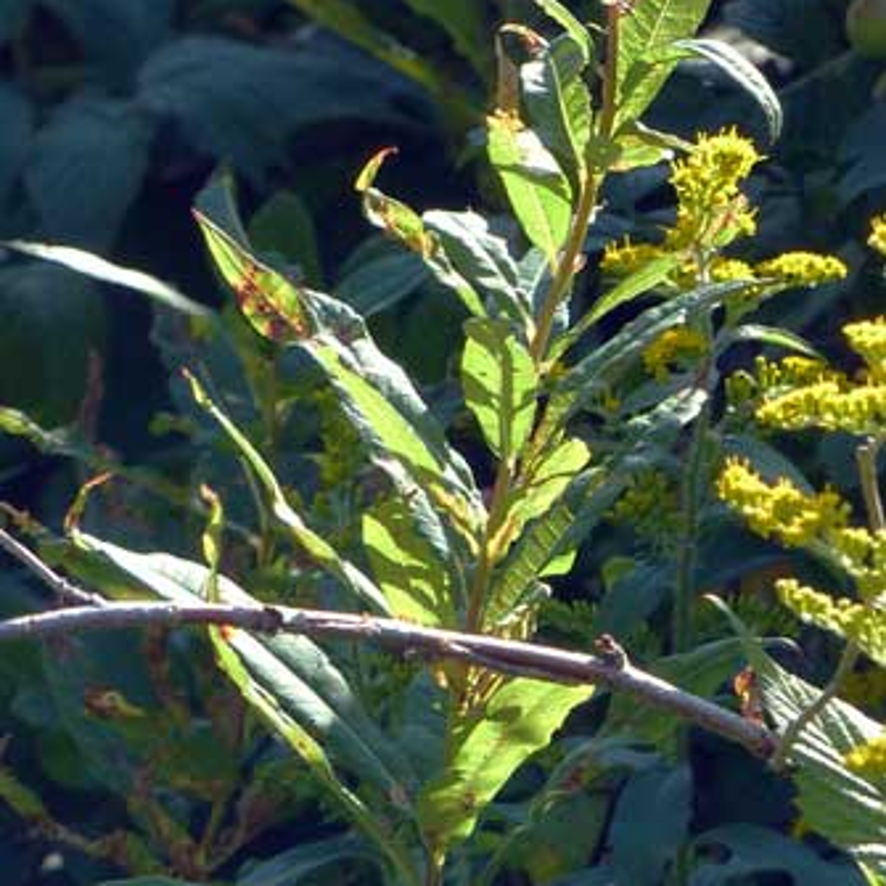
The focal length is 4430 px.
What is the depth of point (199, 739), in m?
1.11
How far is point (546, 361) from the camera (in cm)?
95.8
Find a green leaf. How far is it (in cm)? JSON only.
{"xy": [289, 696], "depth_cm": 97.0}
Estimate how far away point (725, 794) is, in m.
1.15
